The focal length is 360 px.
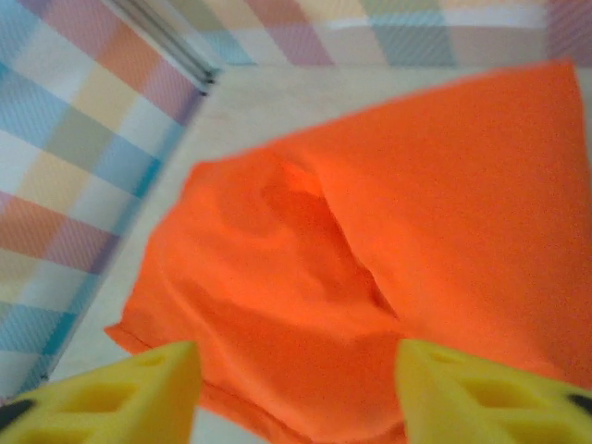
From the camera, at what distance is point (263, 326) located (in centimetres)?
38.8

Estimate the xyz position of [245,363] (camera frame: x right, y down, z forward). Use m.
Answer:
(-0.048, 0.145, 0.376)

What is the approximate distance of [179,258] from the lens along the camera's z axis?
458mm

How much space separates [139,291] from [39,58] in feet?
1.290

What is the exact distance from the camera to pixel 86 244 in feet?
2.257

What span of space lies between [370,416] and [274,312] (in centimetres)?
13.6

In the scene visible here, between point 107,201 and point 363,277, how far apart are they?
558 millimetres

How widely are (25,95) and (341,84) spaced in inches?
19.10

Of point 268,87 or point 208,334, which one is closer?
point 208,334

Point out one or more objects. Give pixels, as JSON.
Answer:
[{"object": "orange cloth", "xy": [370, 259]}]

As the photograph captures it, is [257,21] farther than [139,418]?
Yes

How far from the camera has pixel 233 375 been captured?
0.386 meters

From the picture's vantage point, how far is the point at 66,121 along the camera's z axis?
60.7 cm

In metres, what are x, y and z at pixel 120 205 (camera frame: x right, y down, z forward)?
(-0.338, -0.035, 0.716)

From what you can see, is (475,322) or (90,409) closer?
(90,409)

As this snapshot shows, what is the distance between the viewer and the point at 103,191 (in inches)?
26.90

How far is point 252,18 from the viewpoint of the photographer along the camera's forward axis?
51.5 cm

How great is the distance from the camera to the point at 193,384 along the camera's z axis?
0.089m
